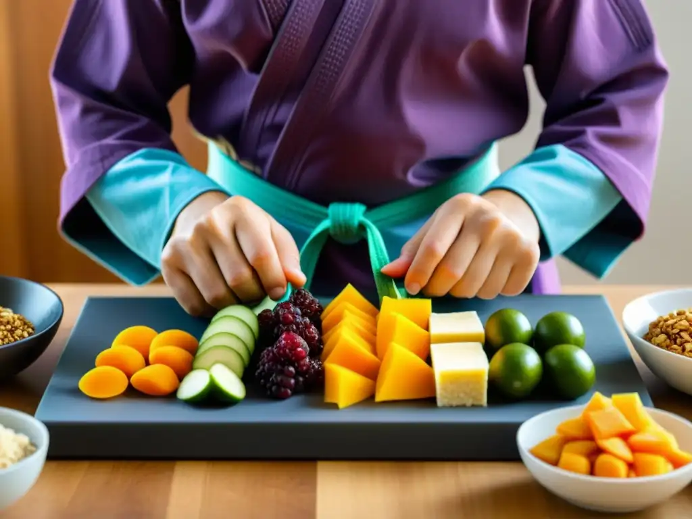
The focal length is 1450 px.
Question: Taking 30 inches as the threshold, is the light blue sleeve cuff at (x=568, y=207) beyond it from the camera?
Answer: yes

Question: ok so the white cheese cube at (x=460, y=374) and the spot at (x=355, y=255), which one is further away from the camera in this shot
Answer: spot at (x=355, y=255)

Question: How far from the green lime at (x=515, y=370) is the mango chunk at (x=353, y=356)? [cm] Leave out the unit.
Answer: 10.5

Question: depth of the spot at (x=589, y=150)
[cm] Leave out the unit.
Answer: 110.6

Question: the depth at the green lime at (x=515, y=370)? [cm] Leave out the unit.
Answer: 91.2

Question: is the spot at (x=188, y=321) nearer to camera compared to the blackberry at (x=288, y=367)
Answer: no

